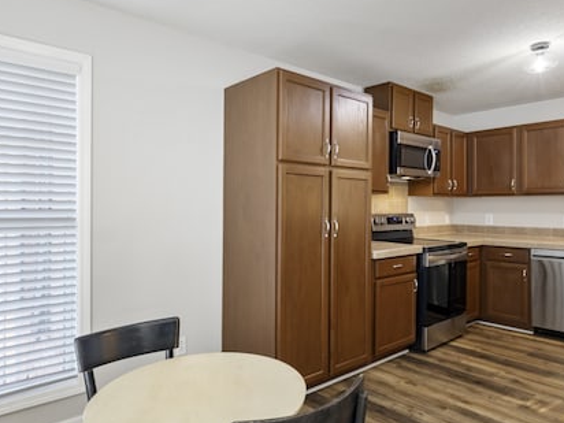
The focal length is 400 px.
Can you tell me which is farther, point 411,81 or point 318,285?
point 411,81

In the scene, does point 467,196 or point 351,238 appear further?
point 467,196

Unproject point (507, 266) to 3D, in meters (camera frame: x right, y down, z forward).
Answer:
(2.43, 0.59, 4.26)

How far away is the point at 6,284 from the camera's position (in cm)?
228

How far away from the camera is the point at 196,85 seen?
2945mm

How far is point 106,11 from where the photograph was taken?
2.56 meters

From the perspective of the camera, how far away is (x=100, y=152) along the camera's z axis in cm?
254

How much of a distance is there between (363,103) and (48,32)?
2.18m

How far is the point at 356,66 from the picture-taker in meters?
3.51

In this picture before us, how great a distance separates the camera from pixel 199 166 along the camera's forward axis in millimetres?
2961

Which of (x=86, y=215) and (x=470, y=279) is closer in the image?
(x=86, y=215)

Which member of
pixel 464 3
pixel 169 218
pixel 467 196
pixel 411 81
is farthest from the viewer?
pixel 467 196

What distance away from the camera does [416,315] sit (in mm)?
3687

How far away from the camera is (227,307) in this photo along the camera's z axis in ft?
10.0

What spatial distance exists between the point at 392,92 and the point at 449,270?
1.84 m

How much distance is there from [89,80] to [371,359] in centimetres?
290

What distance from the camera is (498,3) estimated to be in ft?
7.68

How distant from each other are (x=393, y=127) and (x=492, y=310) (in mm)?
2317

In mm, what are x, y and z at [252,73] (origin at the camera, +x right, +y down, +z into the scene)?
(-234, -1123, 3268)

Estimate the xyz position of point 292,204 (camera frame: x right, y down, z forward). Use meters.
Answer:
(0.07, -0.05, 2.73)

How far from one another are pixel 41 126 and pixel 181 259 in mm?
1179

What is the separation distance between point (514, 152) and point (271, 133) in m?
3.28

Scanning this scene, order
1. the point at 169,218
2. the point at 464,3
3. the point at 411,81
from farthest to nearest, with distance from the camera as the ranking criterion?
the point at 411,81 → the point at 169,218 → the point at 464,3
